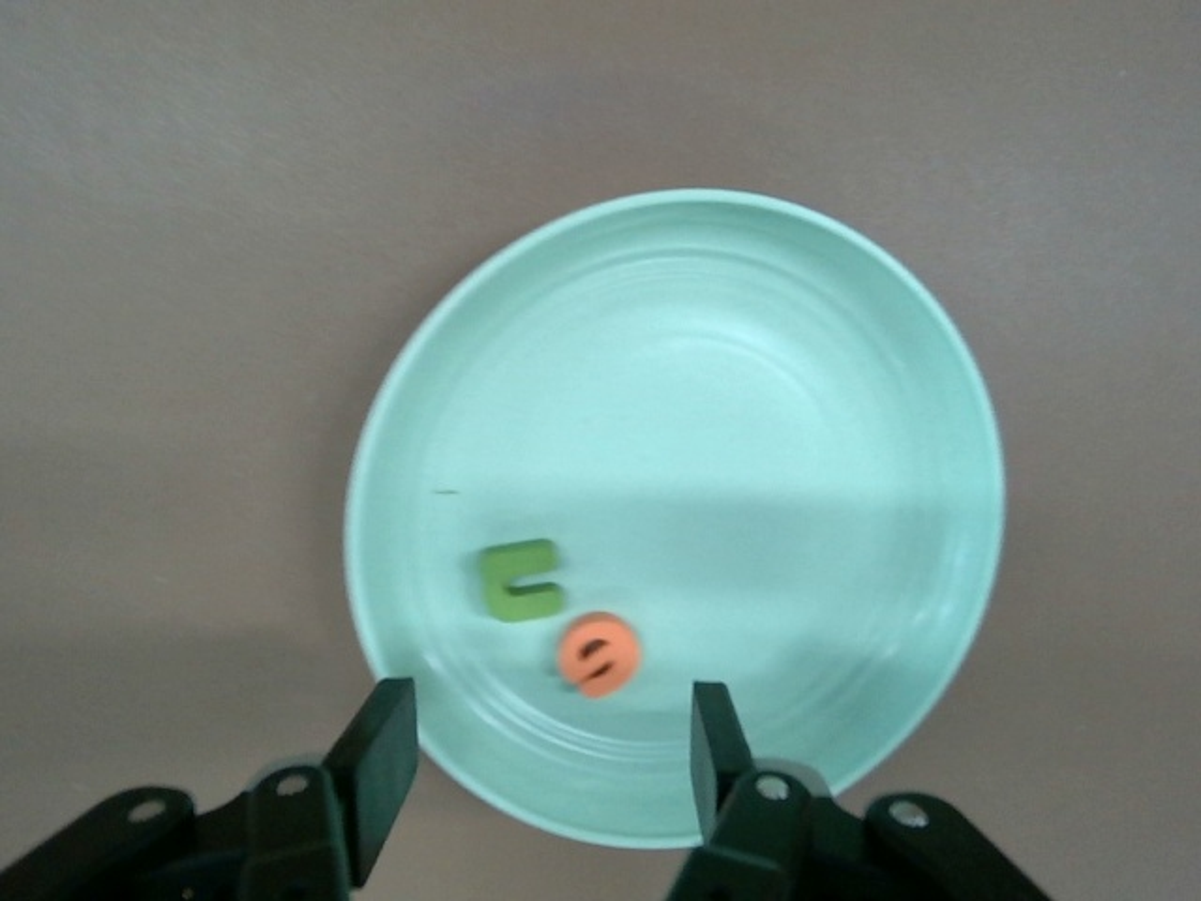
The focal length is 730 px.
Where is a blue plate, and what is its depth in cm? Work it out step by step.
Position in the image: (699, 389)
Edge pixels: (358, 625), (987, 402)
Span in pixels = √((987 − 358)² + (625 − 402)²) = 667 px
Physical span ≈ 19.7 cm
Distance = focal length × physical span / span in pixels = 730 × 19.7 / 667 = 21.6 cm
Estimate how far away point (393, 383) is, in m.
0.19
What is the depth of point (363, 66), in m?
0.20
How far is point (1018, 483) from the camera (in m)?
0.26
